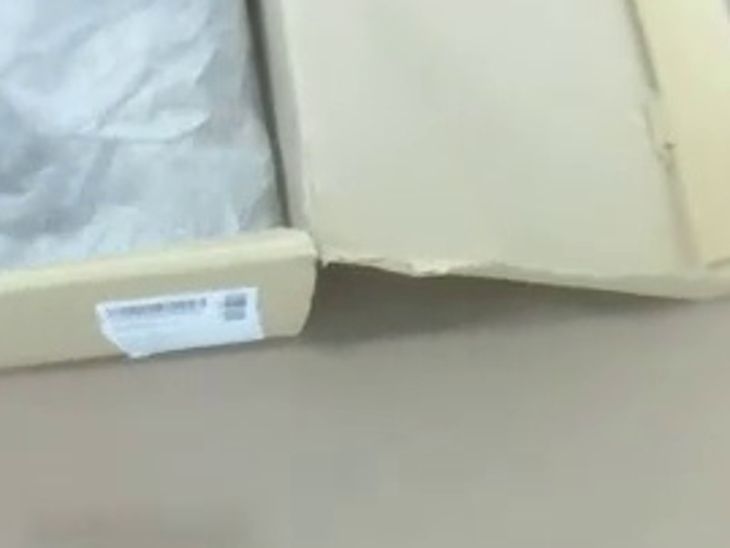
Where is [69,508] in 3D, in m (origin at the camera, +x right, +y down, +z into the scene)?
(-0.113, 0.088, 0.355)

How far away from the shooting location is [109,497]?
0.358m

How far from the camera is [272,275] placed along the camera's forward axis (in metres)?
0.286

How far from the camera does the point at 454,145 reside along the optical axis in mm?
325

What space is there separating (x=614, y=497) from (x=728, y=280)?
99 millimetres

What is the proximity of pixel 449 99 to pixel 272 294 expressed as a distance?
3.64 inches

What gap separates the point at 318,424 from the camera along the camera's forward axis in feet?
1.231

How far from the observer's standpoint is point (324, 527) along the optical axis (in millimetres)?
365

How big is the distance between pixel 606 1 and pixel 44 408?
1.009 ft

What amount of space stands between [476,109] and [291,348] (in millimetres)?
118

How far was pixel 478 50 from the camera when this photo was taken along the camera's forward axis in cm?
35.4

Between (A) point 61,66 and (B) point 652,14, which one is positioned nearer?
(A) point 61,66

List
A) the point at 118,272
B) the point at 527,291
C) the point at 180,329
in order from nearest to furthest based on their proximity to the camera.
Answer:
the point at 118,272 < the point at 180,329 < the point at 527,291

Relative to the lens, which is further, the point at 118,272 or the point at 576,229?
the point at 576,229

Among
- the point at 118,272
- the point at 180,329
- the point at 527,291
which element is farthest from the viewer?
the point at 527,291

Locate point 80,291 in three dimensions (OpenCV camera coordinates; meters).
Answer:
(-0.081, 0.003, 0.273)

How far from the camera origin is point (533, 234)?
34.2 cm

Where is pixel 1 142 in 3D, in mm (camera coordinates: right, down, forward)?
(-120, -47, 313)

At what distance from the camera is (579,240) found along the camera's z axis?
0.366 meters

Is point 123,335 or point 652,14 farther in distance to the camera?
point 652,14

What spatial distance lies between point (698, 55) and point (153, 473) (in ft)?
0.972

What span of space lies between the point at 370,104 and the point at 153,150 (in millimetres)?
76

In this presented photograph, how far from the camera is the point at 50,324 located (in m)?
0.302
